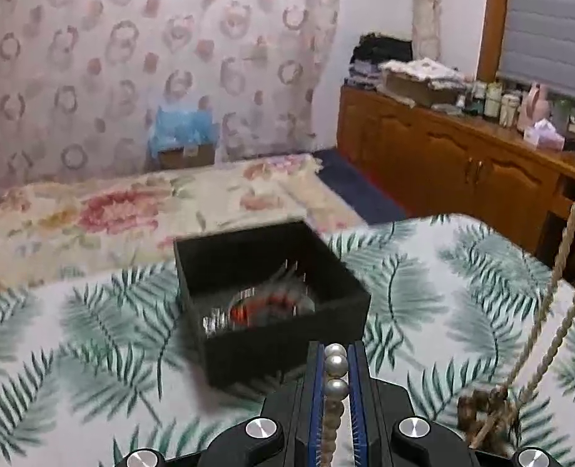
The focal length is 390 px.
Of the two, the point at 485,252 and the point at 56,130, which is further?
the point at 56,130

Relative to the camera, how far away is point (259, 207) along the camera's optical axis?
118.5 cm

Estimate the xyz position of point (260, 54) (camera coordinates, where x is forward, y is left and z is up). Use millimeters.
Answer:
(1999, 173, 1003)

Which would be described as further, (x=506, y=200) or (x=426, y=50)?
(x=426, y=50)

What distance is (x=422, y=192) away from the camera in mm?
1779

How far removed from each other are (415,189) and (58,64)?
77.14 inches

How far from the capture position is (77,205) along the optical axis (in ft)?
3.761

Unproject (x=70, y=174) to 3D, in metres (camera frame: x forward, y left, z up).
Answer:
(1.872, 1.208, 0.339)

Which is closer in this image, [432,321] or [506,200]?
[432,321]

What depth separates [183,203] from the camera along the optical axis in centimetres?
120.2

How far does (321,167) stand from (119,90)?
1192 mm

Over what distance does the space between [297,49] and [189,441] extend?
7.158ft

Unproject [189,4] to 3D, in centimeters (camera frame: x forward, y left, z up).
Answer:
(173.7, 55.4, 121.4)

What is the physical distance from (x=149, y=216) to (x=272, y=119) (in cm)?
127.6

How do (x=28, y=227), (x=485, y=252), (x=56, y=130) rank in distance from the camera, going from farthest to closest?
(x=56, y=130), (x=28, y=227), (x=485, y=252)

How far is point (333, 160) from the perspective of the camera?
5.059ft

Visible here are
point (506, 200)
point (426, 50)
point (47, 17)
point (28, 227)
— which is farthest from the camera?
point (426, 50)

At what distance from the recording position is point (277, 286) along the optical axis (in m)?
0.368

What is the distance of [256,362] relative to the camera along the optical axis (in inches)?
10.21

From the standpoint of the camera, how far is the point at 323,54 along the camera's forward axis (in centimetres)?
211.8

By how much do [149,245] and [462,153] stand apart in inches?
50.20

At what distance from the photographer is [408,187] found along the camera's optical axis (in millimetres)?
1873

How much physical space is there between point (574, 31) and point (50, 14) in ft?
8.268
